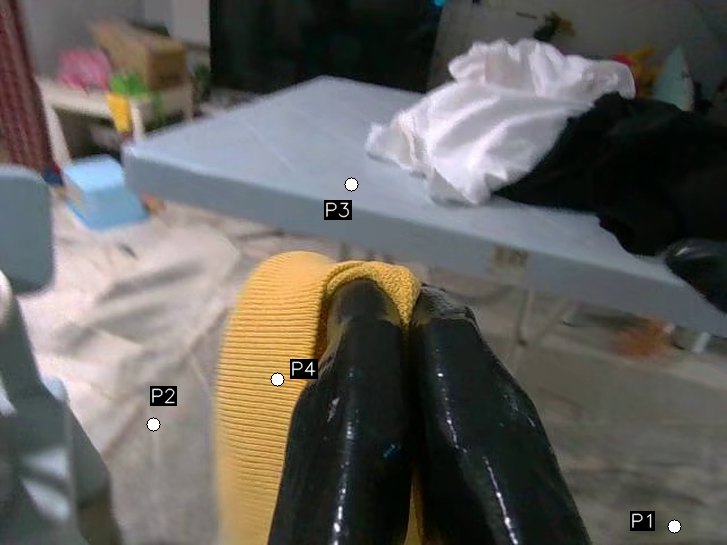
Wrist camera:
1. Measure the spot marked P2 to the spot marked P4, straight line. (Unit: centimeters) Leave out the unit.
106.0
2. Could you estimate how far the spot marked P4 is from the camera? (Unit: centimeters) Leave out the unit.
9.5
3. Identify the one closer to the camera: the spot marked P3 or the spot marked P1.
spot marked P3
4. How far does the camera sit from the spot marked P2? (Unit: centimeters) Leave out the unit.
100.4
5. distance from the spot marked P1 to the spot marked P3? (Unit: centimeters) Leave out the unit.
107.2
